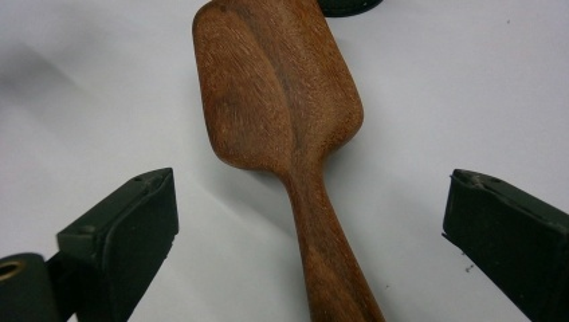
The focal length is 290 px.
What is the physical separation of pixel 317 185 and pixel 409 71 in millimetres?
121

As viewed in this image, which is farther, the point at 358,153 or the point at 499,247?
the point at 358,153

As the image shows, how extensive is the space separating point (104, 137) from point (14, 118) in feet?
0.306

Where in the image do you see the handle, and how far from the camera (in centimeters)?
(329,256), 11.7 centimeters

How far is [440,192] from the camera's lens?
149mm

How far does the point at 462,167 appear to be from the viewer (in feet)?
0.508

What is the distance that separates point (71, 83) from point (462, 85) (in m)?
0.301

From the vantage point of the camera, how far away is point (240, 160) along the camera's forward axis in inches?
5.56

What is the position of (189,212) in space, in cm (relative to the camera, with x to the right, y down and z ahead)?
(-5.3, 2.9, 16.5)

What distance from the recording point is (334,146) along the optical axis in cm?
14.0

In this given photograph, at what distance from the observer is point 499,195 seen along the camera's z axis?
0.073m

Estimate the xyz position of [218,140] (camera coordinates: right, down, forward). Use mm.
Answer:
(-33, -10, 147)

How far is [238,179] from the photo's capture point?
0.172 metres

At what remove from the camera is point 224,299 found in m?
0.137

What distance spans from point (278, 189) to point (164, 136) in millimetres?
92

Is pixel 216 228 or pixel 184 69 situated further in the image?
pixel 184 69

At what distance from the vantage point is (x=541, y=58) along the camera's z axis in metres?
0.186
